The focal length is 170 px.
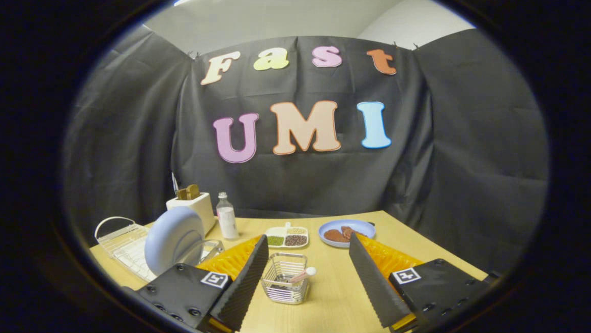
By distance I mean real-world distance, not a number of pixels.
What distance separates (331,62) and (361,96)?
1.047 feet

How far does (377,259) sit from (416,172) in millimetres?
888

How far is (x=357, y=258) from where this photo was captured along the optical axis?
10.9 centimetres

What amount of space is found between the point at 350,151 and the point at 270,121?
460mm

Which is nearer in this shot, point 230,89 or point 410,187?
point 410,187

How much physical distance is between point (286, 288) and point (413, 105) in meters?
1.073

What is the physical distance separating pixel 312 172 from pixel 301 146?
162mm

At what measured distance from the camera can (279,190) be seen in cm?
86.8

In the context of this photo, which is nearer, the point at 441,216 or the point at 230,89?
the point at 441,216

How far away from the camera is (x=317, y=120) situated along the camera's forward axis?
2.718 feet

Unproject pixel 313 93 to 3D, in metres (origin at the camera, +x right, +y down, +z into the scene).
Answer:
(0.090, -0.454, 0.827)

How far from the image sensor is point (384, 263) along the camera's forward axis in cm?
8.0

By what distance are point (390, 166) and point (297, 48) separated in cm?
102.5

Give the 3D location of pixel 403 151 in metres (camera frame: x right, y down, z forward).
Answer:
(0.571, -0.097, 0.752)

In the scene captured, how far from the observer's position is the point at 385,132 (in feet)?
2.559

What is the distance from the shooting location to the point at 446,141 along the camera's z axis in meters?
0.612

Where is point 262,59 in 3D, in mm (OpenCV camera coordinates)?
(-234, -801, 860)

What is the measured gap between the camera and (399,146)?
0.750 m

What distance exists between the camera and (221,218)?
0.500 metres

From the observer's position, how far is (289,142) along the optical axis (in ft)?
2.787
